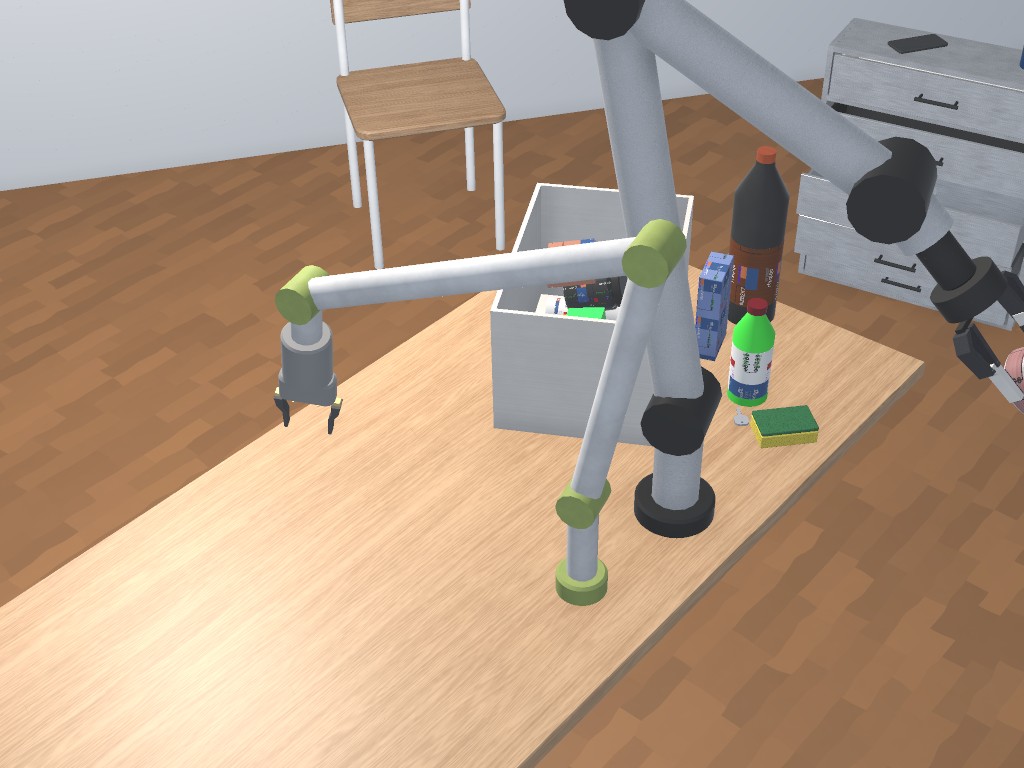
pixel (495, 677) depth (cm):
171
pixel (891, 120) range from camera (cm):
381
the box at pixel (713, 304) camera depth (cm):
216
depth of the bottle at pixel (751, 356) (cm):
207
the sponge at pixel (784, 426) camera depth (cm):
204
